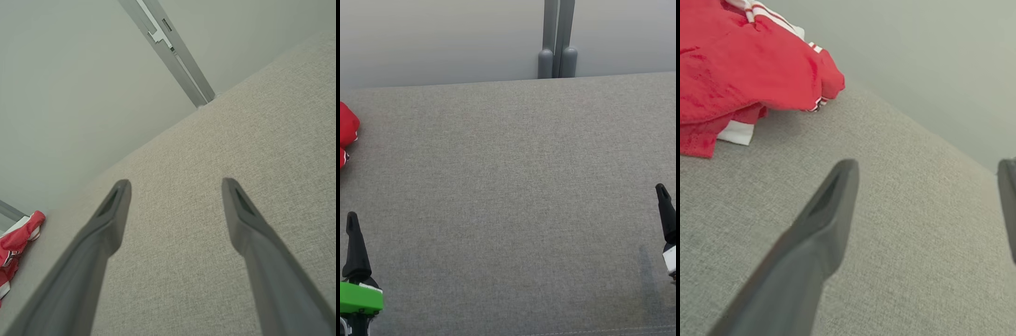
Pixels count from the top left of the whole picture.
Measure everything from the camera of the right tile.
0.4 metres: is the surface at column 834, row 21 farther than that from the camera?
Yes.

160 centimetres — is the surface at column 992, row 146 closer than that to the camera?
Yes.

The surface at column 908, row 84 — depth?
About 76.9 centimetres.

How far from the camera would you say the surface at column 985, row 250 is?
About 34.1 centimetres.

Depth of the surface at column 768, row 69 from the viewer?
About 27.5 centimetres.

